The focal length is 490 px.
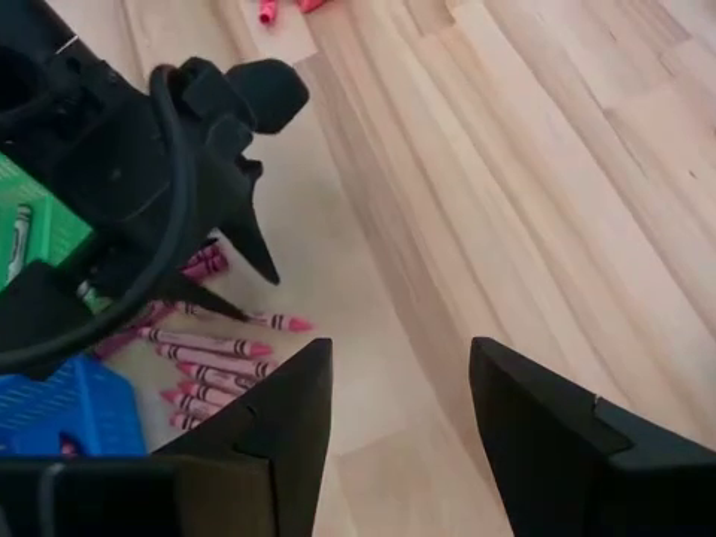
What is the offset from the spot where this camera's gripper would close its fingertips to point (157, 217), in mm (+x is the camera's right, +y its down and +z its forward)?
(-90, -40, 82)

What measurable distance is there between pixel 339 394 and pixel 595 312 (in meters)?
0.147

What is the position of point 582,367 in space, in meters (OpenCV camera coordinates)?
(0.118, 0.052, 0.252)

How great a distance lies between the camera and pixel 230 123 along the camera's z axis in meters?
0.185

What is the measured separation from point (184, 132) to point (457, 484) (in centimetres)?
20.9

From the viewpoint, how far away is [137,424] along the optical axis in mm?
291

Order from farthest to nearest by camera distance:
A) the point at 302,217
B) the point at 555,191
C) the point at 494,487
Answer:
1. the point at 302,217
2. the point at 555,191
3. the point at 494,487

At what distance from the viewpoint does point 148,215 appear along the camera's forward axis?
0.191 meters

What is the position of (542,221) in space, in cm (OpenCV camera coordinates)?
(10.7, -2.7, 28.2)

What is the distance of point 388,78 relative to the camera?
1.110 ft

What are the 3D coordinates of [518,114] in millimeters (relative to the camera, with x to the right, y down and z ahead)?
(102, -98, 308)

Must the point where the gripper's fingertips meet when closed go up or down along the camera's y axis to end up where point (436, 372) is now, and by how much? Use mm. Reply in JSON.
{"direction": "down", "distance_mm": 38}

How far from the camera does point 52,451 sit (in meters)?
0.298

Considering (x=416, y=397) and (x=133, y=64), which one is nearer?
(x=416, y=397)

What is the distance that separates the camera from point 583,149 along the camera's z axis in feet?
0.953

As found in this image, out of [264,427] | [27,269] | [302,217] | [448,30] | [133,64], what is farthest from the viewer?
[133,64]

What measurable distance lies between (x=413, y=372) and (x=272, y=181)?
6.29 inches

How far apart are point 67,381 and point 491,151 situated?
289 mm

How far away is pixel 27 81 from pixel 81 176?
1.47 inches

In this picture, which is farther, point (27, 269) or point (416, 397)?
point (416, 397)

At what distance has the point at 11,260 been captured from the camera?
13.71 inches

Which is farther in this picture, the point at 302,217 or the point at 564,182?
the point at 302,217

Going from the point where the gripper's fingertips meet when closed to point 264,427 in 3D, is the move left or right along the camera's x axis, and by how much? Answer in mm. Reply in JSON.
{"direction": "left", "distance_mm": 23}

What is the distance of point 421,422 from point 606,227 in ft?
0.495

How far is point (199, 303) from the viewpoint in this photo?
0.258m

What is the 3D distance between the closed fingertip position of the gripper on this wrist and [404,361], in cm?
16.8

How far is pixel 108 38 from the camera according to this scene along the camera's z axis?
1.359ft
